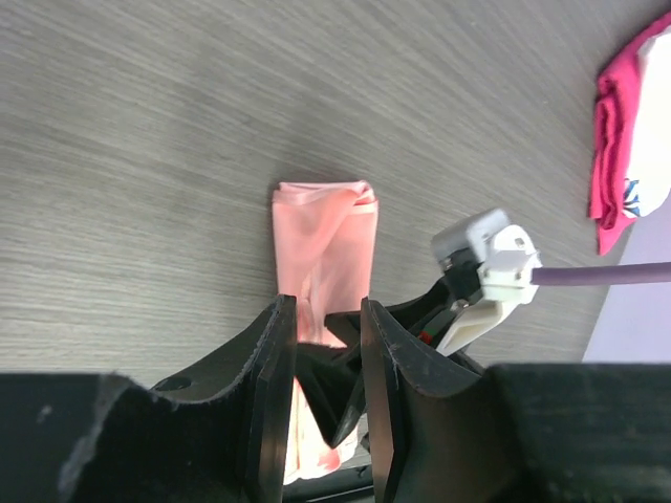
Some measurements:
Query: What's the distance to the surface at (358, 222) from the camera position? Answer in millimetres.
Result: Maybe 315 mm.
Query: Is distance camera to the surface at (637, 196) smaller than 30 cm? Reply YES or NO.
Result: NO
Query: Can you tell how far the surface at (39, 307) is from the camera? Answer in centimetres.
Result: About 21.7 cm.
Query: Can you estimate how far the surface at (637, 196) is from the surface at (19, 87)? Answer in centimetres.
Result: Roughly 71.6 cm.
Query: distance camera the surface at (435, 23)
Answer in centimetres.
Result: 33.4 cm.
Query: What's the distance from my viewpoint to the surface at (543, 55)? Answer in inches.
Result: Close to 17.2 in.
